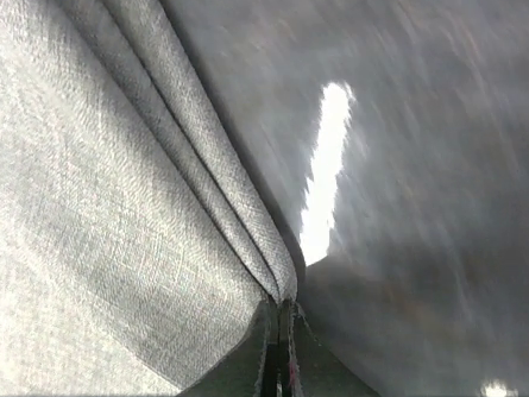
### Relative to the gripper, how far over to the left or right is the cloth @ (98,251) (cm)?
Left by 6.9 centimetres

